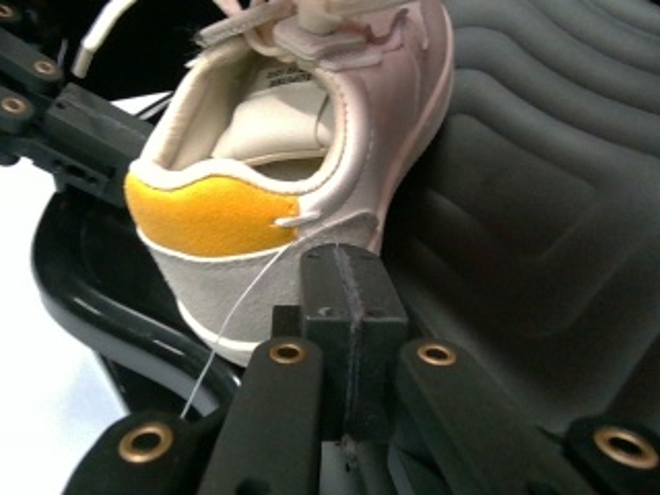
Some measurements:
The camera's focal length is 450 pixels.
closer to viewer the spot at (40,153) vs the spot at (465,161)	the spot at (40,153)
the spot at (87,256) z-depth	0.17 metres
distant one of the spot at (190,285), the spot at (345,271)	the spot at (190,285)
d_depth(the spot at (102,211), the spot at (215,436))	0.13 metres
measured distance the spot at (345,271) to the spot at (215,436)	0.04 metres
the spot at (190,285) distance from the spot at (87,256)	0.08 metres
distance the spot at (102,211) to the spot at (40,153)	0.07 metres
